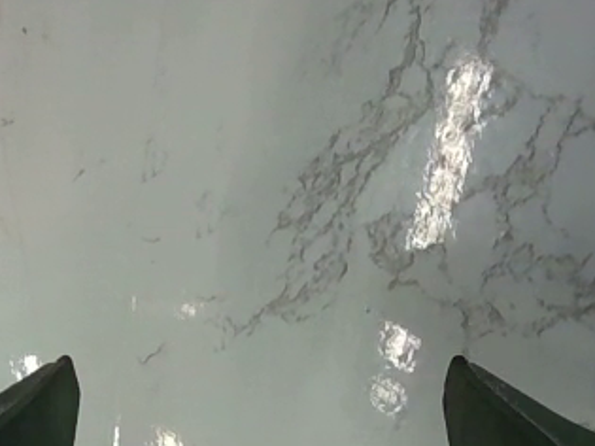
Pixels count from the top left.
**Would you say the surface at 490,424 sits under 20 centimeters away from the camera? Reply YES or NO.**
YES

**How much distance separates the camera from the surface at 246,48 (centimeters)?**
Roughly 19.4 centimeters.

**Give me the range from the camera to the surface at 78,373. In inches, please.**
Approximately 9.6 inches.

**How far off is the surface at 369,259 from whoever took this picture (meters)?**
I'd say 0.181 meters.

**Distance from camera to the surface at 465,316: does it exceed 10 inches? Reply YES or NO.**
NO

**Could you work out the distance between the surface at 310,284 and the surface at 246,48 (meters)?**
Best guess: 0.063 meters.

